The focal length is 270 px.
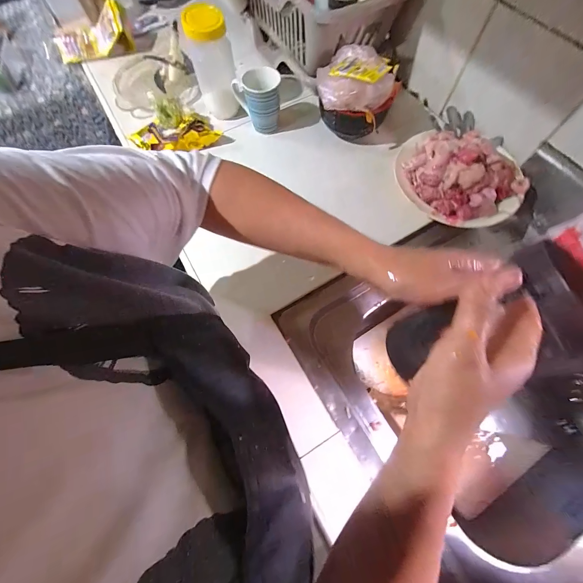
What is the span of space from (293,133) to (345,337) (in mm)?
446

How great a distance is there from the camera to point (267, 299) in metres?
0.44

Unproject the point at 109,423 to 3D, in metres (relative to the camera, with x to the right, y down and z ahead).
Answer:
(-0.102, 0.074, 0.152)

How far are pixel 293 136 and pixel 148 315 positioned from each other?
1.760 feet

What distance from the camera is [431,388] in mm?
184

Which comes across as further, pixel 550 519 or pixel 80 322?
pixel 550 519

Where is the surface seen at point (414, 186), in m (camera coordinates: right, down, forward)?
(0.224, -0.192, 0.497)

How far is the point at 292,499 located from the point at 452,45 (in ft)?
2.69

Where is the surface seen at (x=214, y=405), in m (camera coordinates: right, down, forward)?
(-0.057, 0.084, 0.202)

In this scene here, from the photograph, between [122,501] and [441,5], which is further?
[441,5]

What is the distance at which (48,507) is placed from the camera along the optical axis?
11.4 cm

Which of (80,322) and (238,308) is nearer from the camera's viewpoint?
(80,322)

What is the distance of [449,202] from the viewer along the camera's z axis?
0.46 meters

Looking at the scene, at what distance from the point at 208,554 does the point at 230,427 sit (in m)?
0.07

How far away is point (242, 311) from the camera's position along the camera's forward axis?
42.4 centimetres

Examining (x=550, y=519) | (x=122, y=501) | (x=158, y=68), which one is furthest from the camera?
(x=158, y=68)

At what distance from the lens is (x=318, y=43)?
1.735 feet

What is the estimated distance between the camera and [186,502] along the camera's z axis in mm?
157

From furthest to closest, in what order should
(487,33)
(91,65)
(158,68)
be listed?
1. (91,65)
2. (158,68)
3. (487,33)

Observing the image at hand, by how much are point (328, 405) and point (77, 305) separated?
0.33 meters

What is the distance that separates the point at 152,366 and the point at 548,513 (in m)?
0.59

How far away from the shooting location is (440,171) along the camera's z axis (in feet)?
1.45

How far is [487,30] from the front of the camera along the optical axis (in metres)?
0.48
